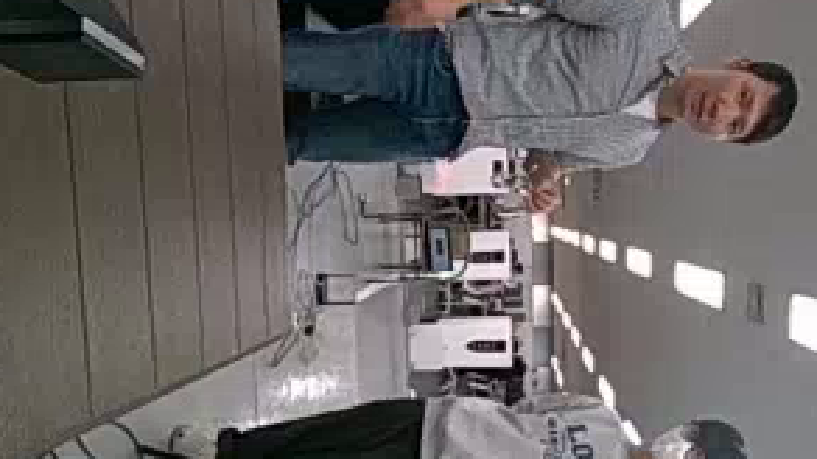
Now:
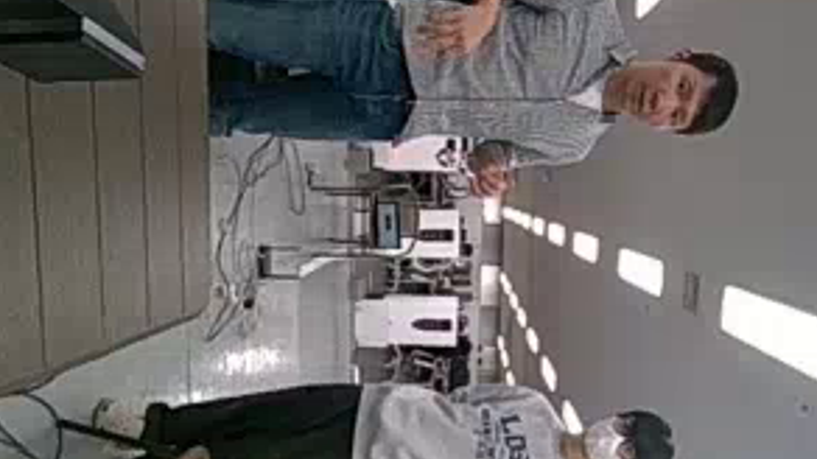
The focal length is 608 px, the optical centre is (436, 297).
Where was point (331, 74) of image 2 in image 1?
[389, 99]
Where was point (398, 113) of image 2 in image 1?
[454, 133]
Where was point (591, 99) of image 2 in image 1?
[645, 109]
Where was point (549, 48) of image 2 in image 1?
[601, 64]
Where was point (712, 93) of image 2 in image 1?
[774, 102]
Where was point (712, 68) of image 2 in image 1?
[772, 76]
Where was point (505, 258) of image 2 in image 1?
[555, 278]
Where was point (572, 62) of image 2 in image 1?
[624, 76]
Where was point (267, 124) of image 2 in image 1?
[328, 151]
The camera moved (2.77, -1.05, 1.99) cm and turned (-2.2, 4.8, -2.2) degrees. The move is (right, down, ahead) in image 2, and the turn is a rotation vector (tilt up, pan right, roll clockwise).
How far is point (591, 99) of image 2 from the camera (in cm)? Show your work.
In image 1: (645, 109)
Lens distortion: small
Without the rotation = (645, 109) rotated by (2.2, -4.8, 2.2) degrees = (599, 95)
Shift in x = 599 - 591 = 8 px, too small to triangulate
Depth ~ 153.2 cm
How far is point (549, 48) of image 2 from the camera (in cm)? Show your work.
In image 1: (601, 64)
Lens distortion: small
Without the rotation = (601, 64) rotated by (2.2, -4.8, 2.2) degrees = (559, 47)
Shift in x = 559 - 549 = 10 px
Pixels from centre = 559 - 436 = 123 px
Depth = (focal length * move right - pixels from centre * move ahead) / shift = (608 * 2.77 - 123 * 1.99) / 10 = (1684.16 - 244.77) / 10 = 1439.39 / 10 = 143.9 cm
